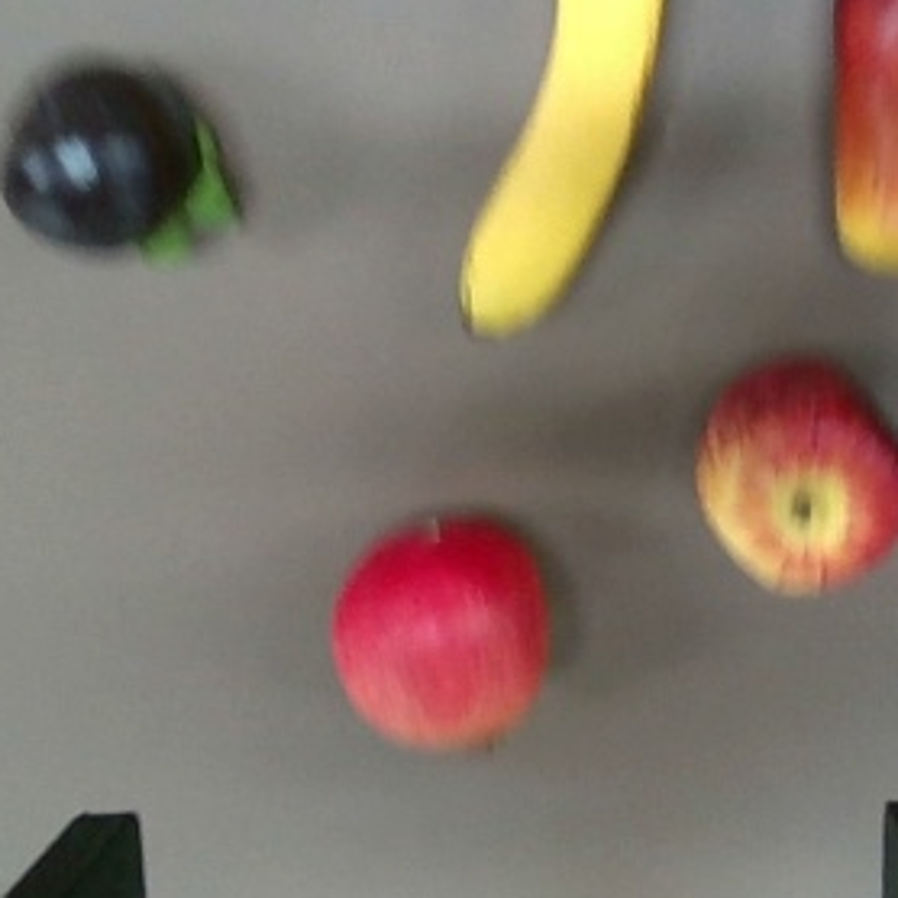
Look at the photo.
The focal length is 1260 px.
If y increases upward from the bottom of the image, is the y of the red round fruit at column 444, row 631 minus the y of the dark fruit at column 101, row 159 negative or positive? Negative
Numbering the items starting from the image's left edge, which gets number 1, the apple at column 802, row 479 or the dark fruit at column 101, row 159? The dark fruit
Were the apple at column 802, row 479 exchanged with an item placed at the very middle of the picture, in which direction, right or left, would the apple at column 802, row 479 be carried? Left
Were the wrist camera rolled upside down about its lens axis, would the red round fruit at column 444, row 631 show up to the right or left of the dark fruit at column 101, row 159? Left
